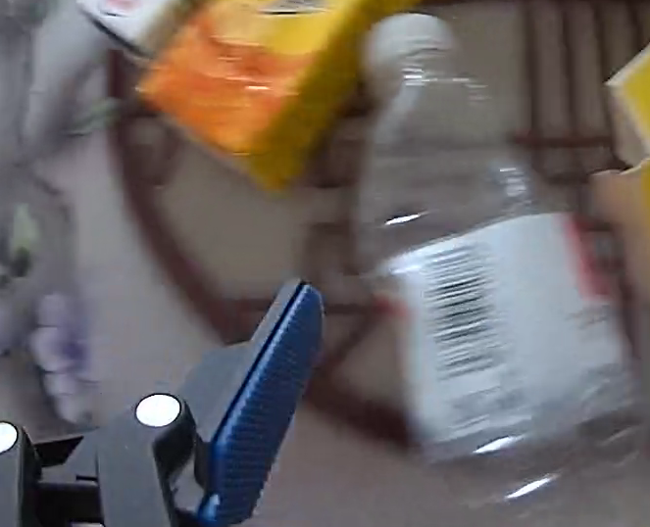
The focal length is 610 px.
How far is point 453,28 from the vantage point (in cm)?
21.8

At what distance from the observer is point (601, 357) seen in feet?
0.42

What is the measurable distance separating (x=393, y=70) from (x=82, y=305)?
0.16m

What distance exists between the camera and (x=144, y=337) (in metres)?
0.23

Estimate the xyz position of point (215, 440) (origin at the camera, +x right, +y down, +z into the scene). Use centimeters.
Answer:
(-1.6, 2.5, 8.2)

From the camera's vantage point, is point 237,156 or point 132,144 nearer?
point 237,156

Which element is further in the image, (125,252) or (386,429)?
(125,252)

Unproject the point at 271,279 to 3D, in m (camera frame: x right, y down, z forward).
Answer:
(-0.019, 0.006, 0.216)

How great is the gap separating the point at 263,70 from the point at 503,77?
0.09 m

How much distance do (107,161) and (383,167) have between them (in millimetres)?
136

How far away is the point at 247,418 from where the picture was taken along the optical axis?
0.09m

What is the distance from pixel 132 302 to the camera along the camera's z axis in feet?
0.76

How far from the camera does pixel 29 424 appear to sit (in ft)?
0.77

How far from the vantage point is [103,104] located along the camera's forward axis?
10.16 inches

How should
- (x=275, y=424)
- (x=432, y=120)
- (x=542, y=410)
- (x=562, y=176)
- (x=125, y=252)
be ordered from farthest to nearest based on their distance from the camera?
1. (x=125, y=252)
2. (x=562, y=176)
3. (x=432, y=120)
4. (x=542, y=410)
5. (x=275, y=424)

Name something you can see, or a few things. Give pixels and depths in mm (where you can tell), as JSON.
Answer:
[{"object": "clear plastic bottle", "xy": [491, 302]}, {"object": "orange-yellow carton", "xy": [305, 18], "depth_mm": 194}]

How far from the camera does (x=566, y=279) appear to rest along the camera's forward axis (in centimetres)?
13.5

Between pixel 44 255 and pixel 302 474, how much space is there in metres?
0.14
